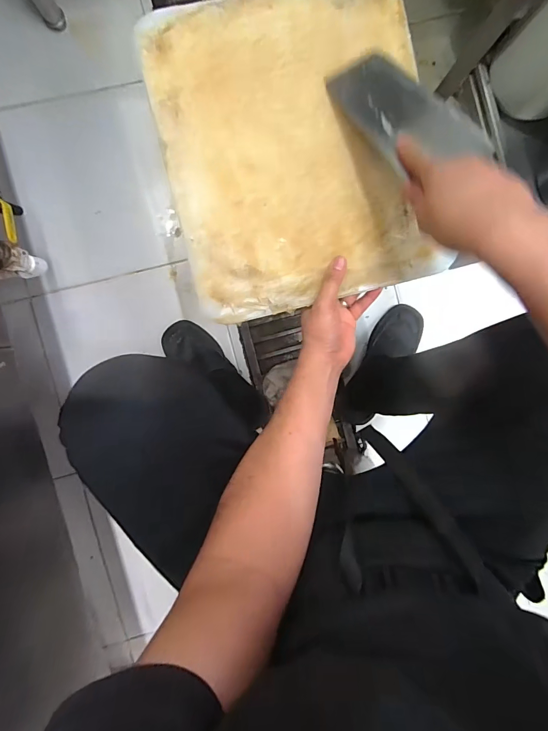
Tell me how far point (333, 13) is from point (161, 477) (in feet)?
1.934

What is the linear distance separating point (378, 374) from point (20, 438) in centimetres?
60.7

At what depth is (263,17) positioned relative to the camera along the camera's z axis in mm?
419

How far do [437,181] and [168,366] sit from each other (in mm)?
335

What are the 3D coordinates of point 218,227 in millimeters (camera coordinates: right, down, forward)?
(-69, -175, 451)

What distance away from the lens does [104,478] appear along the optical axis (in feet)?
1.281

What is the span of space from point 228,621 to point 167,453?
0.643ft

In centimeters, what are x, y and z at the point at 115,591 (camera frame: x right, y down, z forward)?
(-35.4, 50.3, 88.8)

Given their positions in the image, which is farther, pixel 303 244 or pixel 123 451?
pixel 303 244

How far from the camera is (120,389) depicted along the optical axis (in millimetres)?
403

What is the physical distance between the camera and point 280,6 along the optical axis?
418 millimetres

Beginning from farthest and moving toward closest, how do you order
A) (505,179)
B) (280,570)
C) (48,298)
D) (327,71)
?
(48,298), (327,71), (280,570), (505,179)

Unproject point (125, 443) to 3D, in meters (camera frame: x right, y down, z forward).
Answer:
(-0.157, 0.080, 0.405)

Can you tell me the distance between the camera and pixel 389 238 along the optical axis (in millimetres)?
458

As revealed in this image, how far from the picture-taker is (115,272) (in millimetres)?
847

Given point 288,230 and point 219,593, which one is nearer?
point 219,593

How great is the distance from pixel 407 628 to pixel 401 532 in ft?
0.426

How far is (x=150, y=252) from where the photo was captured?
2.804ft

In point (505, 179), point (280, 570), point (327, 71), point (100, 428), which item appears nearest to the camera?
point (505, 179)

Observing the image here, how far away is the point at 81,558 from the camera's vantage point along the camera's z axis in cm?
86.7

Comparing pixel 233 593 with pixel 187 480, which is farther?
pixel 187 480

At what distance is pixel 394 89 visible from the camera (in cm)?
40.0

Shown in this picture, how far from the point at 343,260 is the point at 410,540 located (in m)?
0.317
